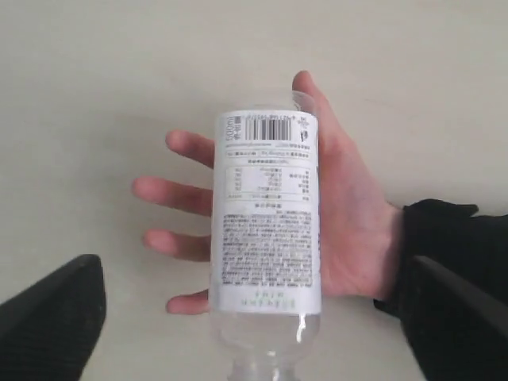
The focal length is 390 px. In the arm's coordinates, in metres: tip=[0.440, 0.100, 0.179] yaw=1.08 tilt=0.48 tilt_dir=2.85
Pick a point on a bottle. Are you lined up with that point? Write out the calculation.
Bottle: at (268, 223)
Where the gripper would land: (259, 264)
Offset right in the picture ~ 0.004 m
Offset up in the picture ~ 0.016 m
Picture right, in the arm's axes = (cos(yaw), sin(yaw)) = (cos(1.08), sin(1.08)) = (0.471, 0.882)
Picture up, in the arm's axes = (-sin(yaw), cos(yaw)) = (-0.882, 0.471)
Move = offset right * picture right + offset up * picture up = 0.004 * (0.471, 0.882) + 0.016 * (-0.882, 0.471) = (-0.012, 0.011) m
Goal = tip + move = (0.440, 0.100) + (-0.012, 0.011) = (0.428, 0.111) m
Distance to move = sqrt((-0.012)**2 + 0.011**2) = 0.016 m
Lined up (within 0.02 m)? 0.016 < 0.02, so yes
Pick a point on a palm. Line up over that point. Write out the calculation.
Palm: at (353, 231)
Where the gripper would land: (259, 264)
Offset right in the picture ~ 0.049 m
Offset up in the picture ~ 0.012 m
Picture right, in the arm's axes = (cos(yaw), sin(yaw)) = (cos(1.08), sin(1.08)) = (0.471, 0.882)
Picture up, in the arm's axes = (-sin(yaw), cos(yaw)) = (-0.882, 0.471)
Move = offset right * picture right + offset up * picture up = 0.049 * (0.471, 0.882) + 0.012 * (-0.882, 0.471) = (0.012, 0.049) m
Goal = tip + move = (0.440, 0.100) + (0.012, 0.049) = (0.452, 0.149) m
Distance to move = sqrt(0.012**2 + 0.049**2) = 0.050 m
Lined up before the move (within 0.02 m)? 0.050 >= 0.02, so no
